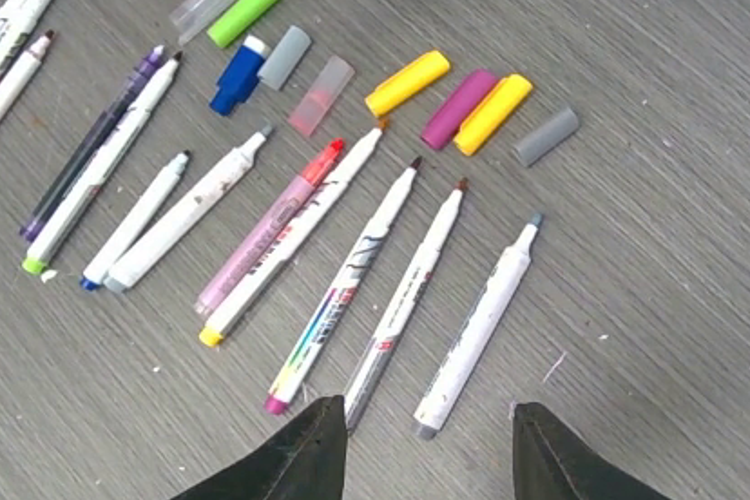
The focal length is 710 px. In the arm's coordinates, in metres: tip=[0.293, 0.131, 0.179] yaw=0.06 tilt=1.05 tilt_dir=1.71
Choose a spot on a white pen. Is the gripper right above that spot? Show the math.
White pen: pixel (450, 381)
Going straight down, the gripper lands at: (486, 434)
Error right in the picture ≈ -0.015 m
Error up in the picture ≈ 0.022 m
Picture right, in the arm's axes = (cos(yaw), sin(yaw)) = (cos(0.06), sin(0.06)) = (0.998, 0.060)
Picture up, in the arm's axes = (-sin(yaw), cos(yaw)) = (-0.060, 0.998)
Move = error right · picture right + error up · picture up = -0.015 · (0.998, 0.060) + 0.022 · (-0.060, 0.998) = (-0.016, 0.021) m
New position = tip + move = (0.293, 0.131) + (-0.016, 0.021) = (0.277, 0.152) m
Length of the move = √((-0.016)² + 0.021²) = 0.026 m
Lined up (within 0.02 m)? 0.026 ≥ 0.02, so no
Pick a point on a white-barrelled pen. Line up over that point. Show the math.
White-barrelled pen: pixel (167, 178)
Going straight down, the gripper lands at: (486, 434)
Error right in the picture ≈ -0.154 m
Error up in the picture ≈ 0.124 m
Picture right, in the arm's axes = (cos(yaw), sin(yaw)) = (cos(0.06), sin(0.06)) = (0.998, 0.060)
Picture up, in the arm's axes = (-sin(yaw), cos(yaw)) = (-0.060, 0.998)
Move = error right · picture right + error up · picture up = -0.154 · (0.998, 0.060) + 0.124 · (-0.060, 0.998) = (-0.161, 0.115) m
New position = tip + move = (0.293, 0.131) + (-0.161, 0.115) = (0.132, 0.246) m
Length of the move = √((-0.161)² + 0.115²) = 0.198 m
Lined up to begin with (within 0.02 m)? 0.198 ≥ 0.02, so no
